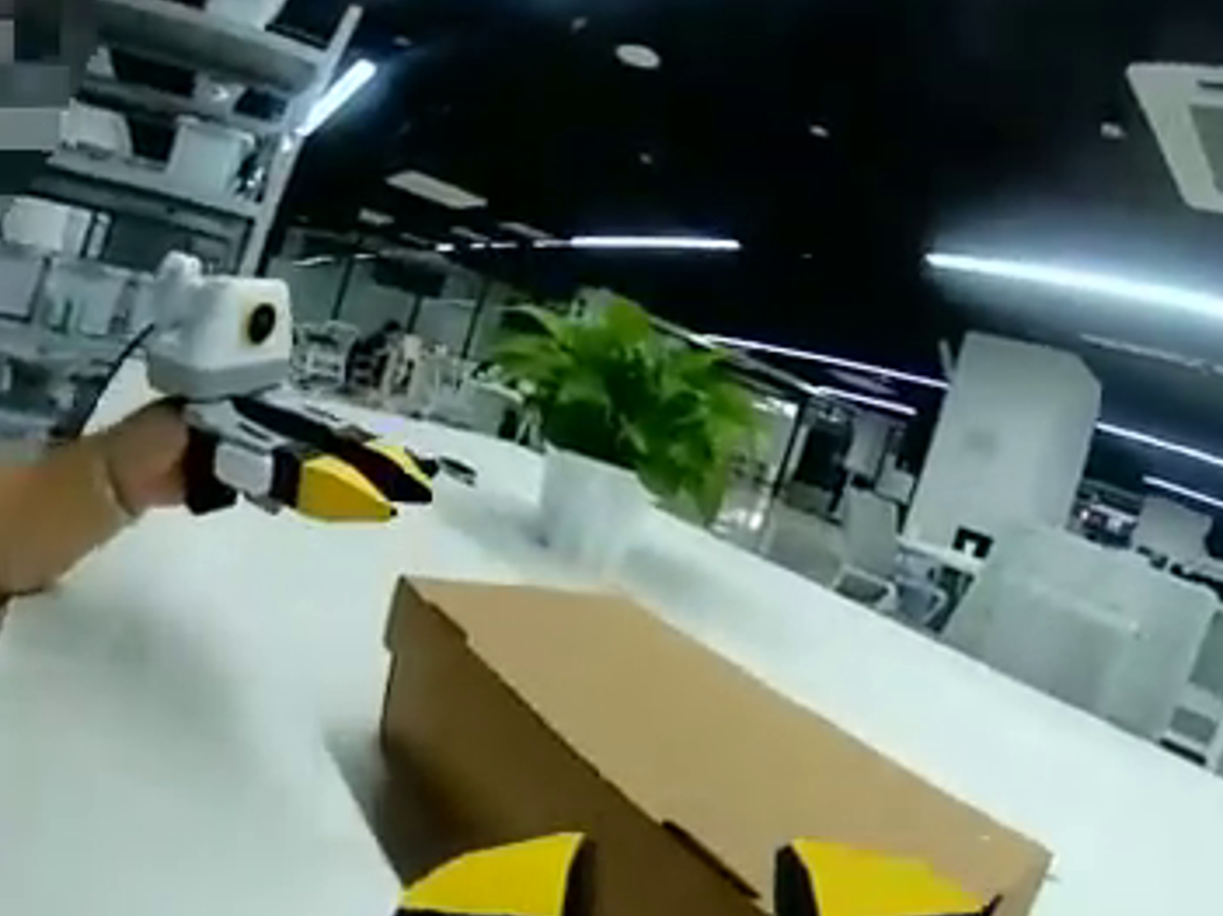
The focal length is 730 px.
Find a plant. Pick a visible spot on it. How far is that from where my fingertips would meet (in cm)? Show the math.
Where the fingertips would meet: at (720, 810), depth ≈ 12.8 cm
Plant: at (618, 395), depth ≈ 88.5 cm
Ahead = object depth - fingertip depth = 88.5 - 12.8 = 75.7 cm
Right of the fingertips ≈ -6.2 cm
Down from the fingertips ≈ -19.9 cm
Total distance = sqrt(ahead^2 + right^2 + down^2) = sqrt(75.7^2 + (-6.2)^2 + (-19.9)^2) = 78.5 cm
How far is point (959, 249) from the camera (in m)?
3.838
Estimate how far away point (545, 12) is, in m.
2.809
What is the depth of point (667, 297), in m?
5.392
